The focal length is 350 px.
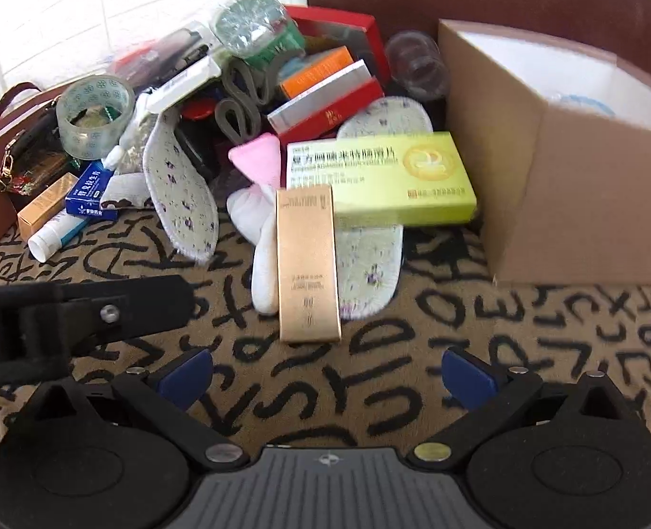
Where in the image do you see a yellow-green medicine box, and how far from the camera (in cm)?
[379,178], 21.5 cm

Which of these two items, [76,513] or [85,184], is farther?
[85,184]

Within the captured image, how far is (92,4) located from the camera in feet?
1.14

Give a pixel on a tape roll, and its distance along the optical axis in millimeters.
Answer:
(94, 114), 321 millimeters

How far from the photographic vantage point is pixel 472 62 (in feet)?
0.70

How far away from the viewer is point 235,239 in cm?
25.4

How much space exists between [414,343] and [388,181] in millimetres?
99

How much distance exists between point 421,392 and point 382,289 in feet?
0.21

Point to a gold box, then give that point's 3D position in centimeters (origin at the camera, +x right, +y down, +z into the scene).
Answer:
(308, 262), at (-0.9, -0.1, 17.7)

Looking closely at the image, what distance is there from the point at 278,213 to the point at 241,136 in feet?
0.41

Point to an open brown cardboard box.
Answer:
[600,174]

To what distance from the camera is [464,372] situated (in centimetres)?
10.8

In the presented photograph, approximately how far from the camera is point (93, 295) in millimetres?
79

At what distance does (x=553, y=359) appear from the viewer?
6.24 inches

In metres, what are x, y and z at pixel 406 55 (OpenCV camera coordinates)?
(0.082, -0.213, 0.311)

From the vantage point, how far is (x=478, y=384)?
97 mm

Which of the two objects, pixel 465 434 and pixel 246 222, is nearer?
pixel 465 434

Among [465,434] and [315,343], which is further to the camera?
[315,343]

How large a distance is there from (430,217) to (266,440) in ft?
0.52

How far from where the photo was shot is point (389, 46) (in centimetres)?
32.9

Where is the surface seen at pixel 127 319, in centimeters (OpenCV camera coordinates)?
(-5.7, 1.6, 9.0)
